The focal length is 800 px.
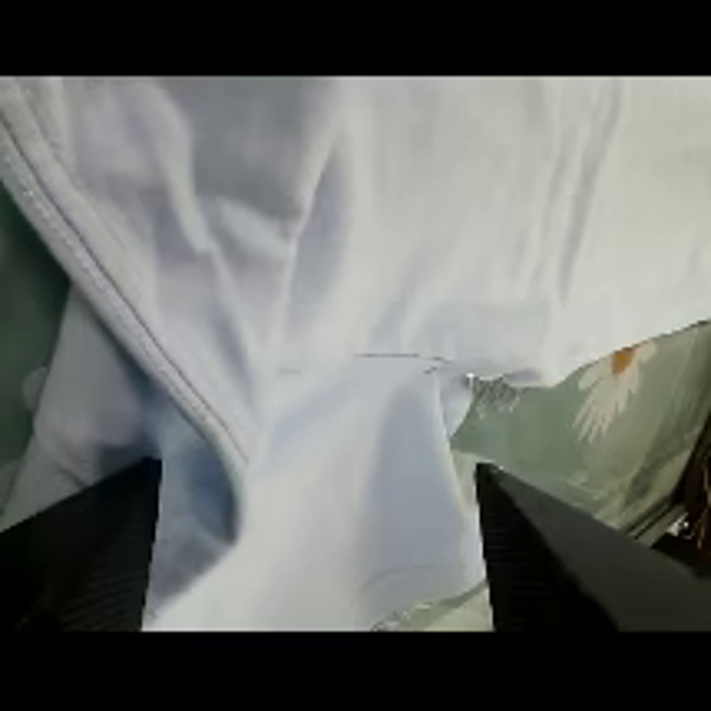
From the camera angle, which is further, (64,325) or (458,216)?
(458,216)

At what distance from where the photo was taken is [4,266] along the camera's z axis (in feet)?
0.460

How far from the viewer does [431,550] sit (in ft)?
1.010

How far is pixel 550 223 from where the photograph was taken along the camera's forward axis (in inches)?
11.92

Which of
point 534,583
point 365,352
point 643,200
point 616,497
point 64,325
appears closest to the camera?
point 534,583

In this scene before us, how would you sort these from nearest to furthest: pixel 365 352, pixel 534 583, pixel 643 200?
pixel 534 583 < pixel 365 352 < pixel 643 200

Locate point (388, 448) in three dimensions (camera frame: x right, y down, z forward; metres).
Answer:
(0.011, 0.031, 0.266)

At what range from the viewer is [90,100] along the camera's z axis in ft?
0.463

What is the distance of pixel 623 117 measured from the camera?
31.9 cm

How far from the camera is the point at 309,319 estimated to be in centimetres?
21.3

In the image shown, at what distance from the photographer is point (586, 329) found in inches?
14.59

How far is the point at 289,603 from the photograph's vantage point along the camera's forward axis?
0.255 m

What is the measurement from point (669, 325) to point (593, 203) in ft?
0.562

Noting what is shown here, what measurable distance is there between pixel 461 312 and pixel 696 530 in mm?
583

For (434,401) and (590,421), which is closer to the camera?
(434,401)

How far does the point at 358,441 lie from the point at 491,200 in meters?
0.090

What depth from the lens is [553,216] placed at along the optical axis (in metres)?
0.304

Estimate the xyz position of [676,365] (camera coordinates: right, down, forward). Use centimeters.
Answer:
(21.7, 0.7, 54.5)

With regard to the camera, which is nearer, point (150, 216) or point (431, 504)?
point (150, 216)

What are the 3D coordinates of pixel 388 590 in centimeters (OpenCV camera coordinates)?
(1.3, 9.1, 30.7)

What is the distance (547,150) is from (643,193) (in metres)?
0.107

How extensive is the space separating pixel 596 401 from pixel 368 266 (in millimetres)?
254

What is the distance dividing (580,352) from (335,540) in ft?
0.541
